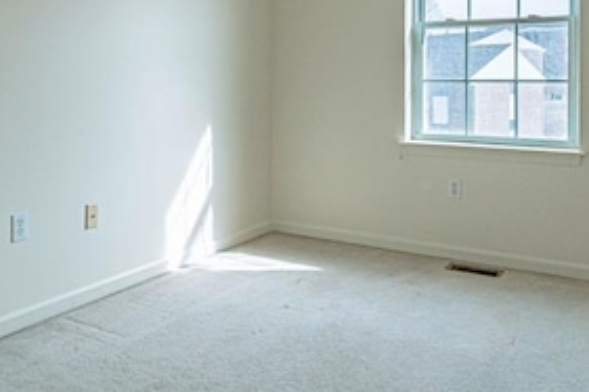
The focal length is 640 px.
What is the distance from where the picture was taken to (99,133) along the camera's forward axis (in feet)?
10.5

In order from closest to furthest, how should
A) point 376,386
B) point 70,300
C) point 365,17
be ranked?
1. point 376,386
2. point 70,300
3. point 365,17

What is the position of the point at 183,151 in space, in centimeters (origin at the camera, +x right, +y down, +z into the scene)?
(-66, -27, 381)

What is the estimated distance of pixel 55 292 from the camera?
3.07m

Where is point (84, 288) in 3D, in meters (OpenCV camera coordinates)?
(-1.02, 0.43, 3.21)

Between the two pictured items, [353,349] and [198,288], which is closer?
[353,349]

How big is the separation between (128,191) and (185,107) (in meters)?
0.65

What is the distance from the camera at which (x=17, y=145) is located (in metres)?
2.78

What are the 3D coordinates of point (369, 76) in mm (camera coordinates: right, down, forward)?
(490, -794, 4163)

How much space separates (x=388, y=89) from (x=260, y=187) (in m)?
1.16

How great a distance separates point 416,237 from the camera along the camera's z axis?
4170mm

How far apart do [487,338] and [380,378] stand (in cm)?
63

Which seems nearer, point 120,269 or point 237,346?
point 237,346

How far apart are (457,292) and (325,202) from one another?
50.6 inches

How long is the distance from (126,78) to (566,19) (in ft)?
8.06

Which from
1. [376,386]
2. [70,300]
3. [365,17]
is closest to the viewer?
[376,386]

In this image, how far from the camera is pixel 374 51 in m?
4.12

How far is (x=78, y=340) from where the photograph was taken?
280cm

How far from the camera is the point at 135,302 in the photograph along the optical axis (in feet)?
10.7

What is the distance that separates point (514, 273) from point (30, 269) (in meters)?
2.57

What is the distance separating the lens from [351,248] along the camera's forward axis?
4.28 m

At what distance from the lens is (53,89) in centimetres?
291

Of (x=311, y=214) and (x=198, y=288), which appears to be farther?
(x=311, y=214)
